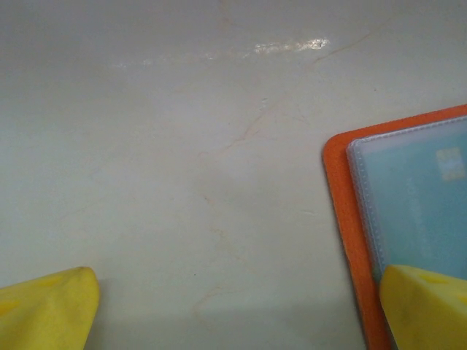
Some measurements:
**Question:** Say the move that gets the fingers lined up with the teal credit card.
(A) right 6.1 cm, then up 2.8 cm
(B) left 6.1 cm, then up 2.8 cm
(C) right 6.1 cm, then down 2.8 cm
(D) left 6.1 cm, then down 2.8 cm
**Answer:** A

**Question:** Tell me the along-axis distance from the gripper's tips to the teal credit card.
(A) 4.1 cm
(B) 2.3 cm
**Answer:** B

